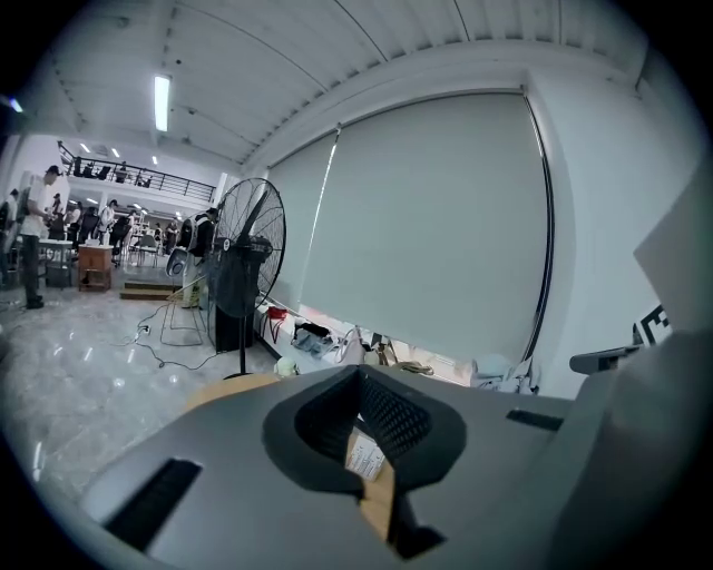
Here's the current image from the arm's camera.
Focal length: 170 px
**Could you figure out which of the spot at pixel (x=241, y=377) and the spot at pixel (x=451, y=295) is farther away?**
The spot at pixel (x=451, y=295).

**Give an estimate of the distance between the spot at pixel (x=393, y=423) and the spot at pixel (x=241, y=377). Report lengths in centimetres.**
86.2 centimetres.

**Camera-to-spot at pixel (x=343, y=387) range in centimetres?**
8.9 centimetres.

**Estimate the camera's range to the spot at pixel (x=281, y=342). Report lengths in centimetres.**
142.9 centimetres.

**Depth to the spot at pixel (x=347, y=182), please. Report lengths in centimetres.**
132.0 centimetres.

